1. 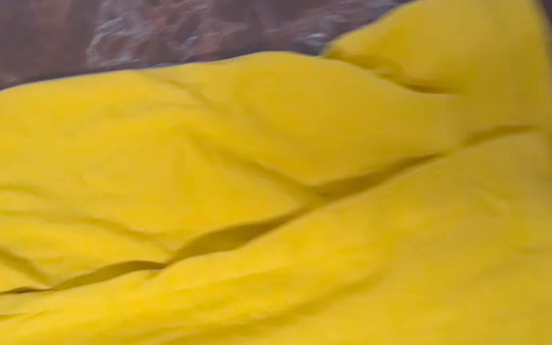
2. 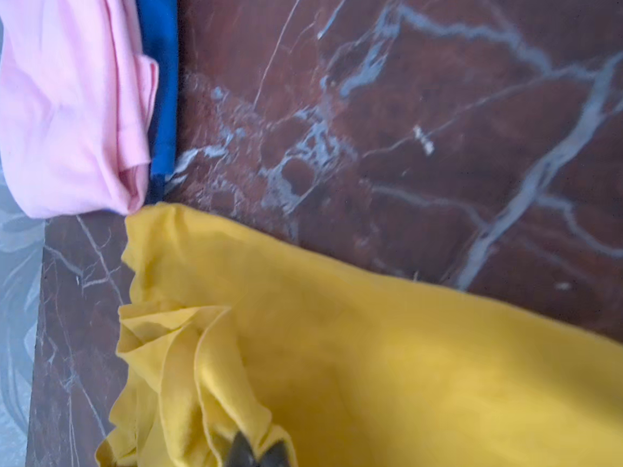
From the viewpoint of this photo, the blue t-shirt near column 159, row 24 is 221mm away.
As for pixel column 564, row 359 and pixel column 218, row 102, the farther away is pixel column 218, row 102.
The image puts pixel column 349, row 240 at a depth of 165mm.
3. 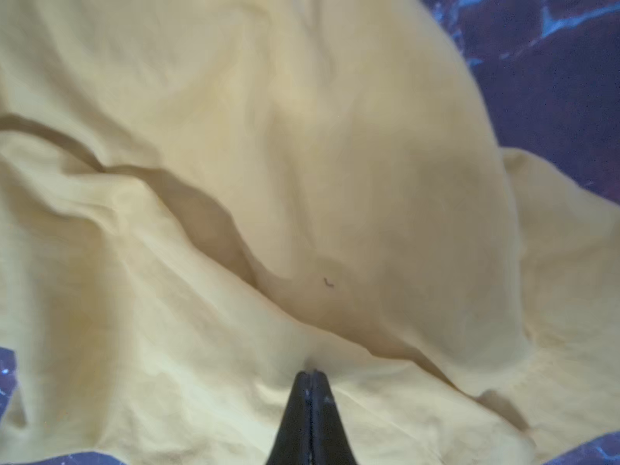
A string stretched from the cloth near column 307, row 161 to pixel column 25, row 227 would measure 106mm.
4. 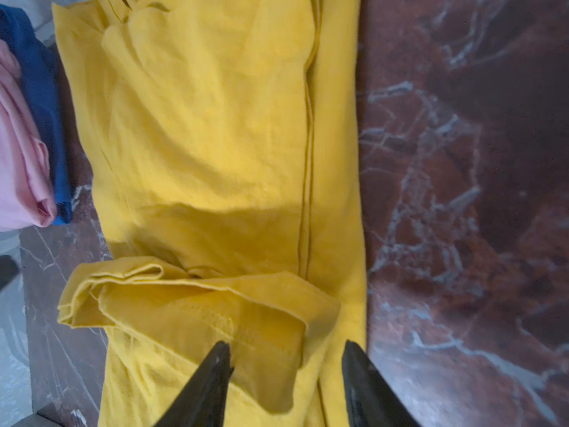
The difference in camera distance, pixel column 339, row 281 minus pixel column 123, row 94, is -57mm.
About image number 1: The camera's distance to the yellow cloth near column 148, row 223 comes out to 263mm.
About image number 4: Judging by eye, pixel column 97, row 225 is 265mm from the camera.
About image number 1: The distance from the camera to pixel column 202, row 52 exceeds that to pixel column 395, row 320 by 52mm.
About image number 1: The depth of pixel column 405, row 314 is 240mm.
